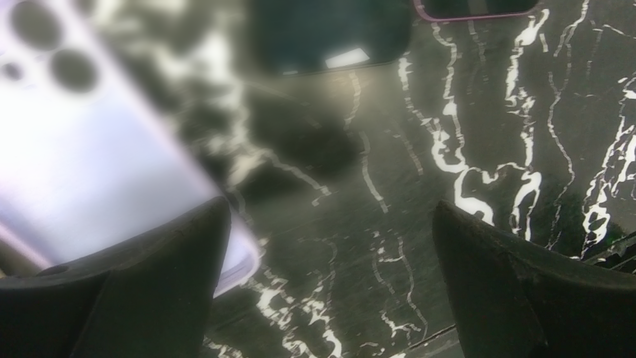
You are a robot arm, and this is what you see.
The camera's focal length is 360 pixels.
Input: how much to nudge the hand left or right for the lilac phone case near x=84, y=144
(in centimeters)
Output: 9.9 cm to the left
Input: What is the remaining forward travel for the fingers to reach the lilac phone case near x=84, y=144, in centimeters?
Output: 1.5 cm
